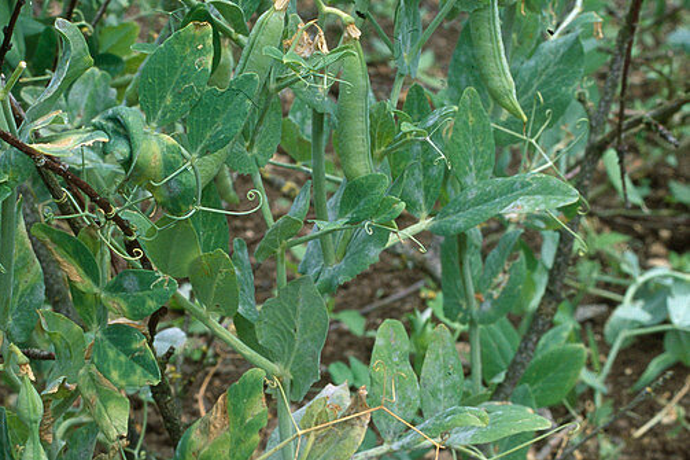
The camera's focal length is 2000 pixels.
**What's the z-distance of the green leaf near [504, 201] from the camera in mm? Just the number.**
719

